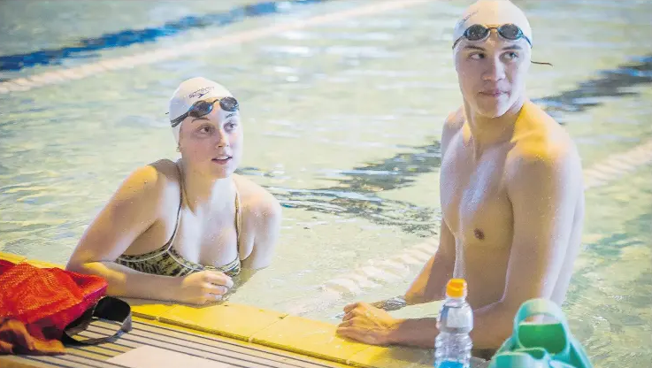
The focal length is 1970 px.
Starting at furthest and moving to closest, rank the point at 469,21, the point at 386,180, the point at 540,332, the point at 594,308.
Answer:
the point at 386,180, the point at 594,308, the point at 469,21, the point at 540,332

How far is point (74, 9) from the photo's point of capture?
26358mm

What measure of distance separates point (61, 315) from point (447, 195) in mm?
1459

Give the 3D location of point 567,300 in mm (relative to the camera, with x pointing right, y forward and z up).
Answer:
(1186, 9672, -571)

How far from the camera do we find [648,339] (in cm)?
881

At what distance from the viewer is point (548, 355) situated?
5.50 metres

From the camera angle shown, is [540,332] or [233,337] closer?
[540,332]

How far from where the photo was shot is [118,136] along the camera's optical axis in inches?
616

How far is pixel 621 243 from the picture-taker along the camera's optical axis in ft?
36.8

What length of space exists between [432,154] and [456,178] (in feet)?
25.3

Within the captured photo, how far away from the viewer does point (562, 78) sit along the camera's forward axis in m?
19.3

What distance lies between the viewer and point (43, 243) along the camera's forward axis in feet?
36.3

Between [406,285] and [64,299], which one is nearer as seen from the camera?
[64,299]

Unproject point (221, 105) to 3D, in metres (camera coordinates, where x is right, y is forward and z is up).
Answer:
(-0.43, 8.14, 0.32)

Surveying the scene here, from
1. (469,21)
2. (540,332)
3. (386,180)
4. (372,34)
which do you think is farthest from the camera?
(372,34)

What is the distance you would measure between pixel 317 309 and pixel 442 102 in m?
8.81

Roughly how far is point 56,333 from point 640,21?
58.6 ft

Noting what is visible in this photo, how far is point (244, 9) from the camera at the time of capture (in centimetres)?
2709

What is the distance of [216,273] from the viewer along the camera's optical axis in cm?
789

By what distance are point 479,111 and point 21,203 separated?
6.28 m

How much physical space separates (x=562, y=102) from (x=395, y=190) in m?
5.04

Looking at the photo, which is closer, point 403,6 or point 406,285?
point 406,285

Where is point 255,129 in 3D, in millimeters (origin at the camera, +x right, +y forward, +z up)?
(-580, 16156, 446)
